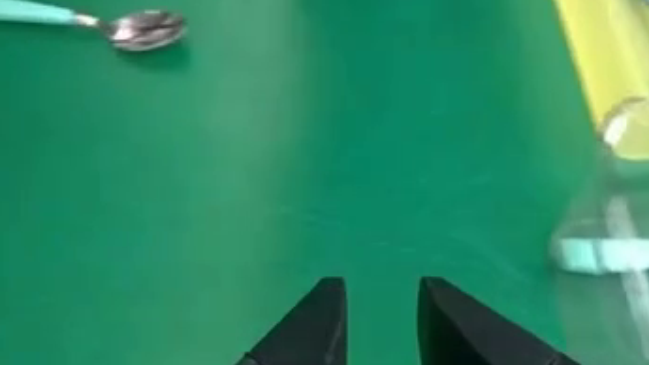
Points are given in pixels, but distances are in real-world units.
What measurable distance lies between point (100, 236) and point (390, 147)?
7.31 inches

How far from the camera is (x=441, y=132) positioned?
0.40 metres

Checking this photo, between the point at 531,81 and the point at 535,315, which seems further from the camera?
the point at 531,81

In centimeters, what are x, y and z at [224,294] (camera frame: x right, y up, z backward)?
(-5.6, -6.3, -34.4)

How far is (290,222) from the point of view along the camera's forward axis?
14.48 inches

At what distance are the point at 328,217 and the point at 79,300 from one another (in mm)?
148

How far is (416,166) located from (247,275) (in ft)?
0.42

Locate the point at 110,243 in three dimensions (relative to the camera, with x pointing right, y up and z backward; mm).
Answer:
(-125, -36, -357)

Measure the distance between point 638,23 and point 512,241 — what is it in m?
0.22

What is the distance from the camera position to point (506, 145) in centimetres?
40.0

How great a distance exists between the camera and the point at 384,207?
0.37 meters

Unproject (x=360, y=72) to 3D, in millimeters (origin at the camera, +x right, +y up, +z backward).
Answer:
(25, 76, -427)

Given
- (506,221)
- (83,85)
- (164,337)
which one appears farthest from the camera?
(83,85)

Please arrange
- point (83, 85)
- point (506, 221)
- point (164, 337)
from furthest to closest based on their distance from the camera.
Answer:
point (83, 85) > point (506, 221) > point (164, 337)

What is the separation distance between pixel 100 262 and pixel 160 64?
0.483 feet

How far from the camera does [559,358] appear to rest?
2.91 inches

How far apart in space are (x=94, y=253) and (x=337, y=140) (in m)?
0.16

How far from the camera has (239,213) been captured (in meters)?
0.37

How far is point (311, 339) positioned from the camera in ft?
0.26

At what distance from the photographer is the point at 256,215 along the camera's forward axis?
1.212 feet

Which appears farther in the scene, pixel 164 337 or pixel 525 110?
pixel 525 110

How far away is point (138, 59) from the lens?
1.401ft

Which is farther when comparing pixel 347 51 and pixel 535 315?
pixel 347 51
